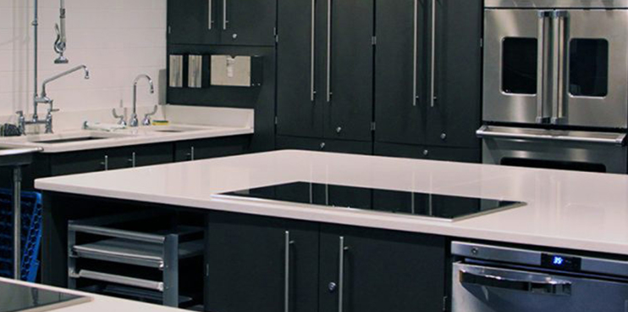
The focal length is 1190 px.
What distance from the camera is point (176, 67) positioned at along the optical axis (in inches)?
275

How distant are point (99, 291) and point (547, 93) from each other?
8.64 ft

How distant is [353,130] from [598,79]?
4.53 ft

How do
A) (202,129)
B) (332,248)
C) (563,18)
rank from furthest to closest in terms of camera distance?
1. (202,129)
2. (563,18)
3. (332,248)

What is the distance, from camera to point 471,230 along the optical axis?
10.3 ft

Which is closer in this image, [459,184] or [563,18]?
[459,184]

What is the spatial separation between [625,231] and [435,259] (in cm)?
51

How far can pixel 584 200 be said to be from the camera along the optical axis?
3.62 meters

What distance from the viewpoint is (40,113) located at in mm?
6229

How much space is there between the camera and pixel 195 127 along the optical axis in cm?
681

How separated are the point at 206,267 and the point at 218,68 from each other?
3.24 metres

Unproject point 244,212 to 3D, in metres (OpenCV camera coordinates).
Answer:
(-0.21, 0.17, 3.54)

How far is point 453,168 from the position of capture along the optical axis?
4.47 m

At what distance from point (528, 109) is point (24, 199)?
8.12ft

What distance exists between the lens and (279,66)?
21.8ft

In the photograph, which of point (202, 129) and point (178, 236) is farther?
point (202, 129)

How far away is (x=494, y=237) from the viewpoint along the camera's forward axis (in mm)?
3076

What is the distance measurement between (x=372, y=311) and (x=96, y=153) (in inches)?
104

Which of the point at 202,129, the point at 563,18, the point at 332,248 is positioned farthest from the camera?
the point at 202,129

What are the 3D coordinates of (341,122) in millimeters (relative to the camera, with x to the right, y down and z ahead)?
(149, -181, 6430)

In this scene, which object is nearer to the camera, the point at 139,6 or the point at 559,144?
the point at 559,144

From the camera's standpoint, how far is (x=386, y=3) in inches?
245

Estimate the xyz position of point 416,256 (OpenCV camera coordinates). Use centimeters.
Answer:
(28, 28, 329)
